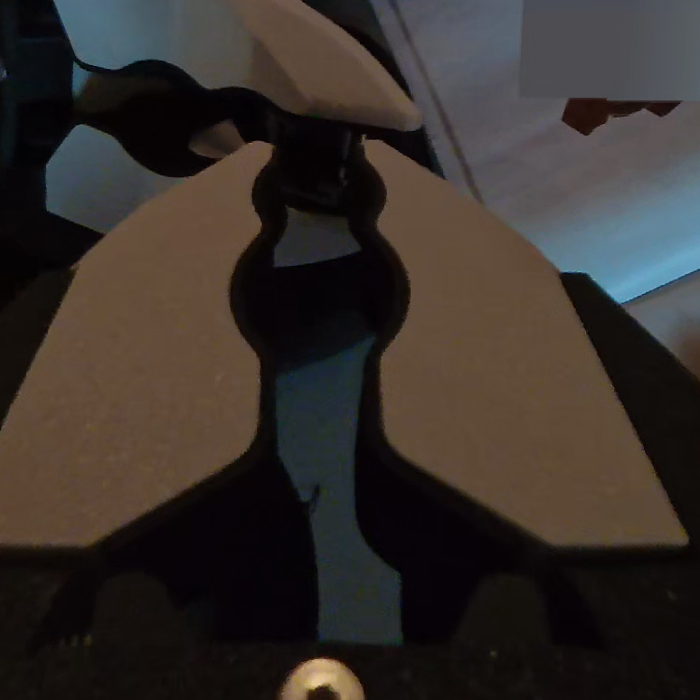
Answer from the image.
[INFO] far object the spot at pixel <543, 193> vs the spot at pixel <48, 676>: the spot at pixel <543, 193>
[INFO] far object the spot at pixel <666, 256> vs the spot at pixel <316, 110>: the spot at pixel <666, 256>
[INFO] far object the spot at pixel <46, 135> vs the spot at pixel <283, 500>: the spot at pixel <283, 500>
